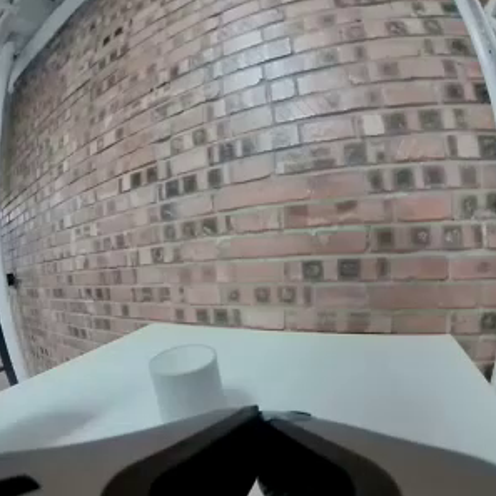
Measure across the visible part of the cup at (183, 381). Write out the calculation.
True size ≈ 7.7 cm
Opposite edges: (153, 388), (219, 373)
Size in pixels = √((219 − 153)² + (388 − 373)²) = 68 px
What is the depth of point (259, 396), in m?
0.350
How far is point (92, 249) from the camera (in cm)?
85.6
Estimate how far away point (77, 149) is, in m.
0.817
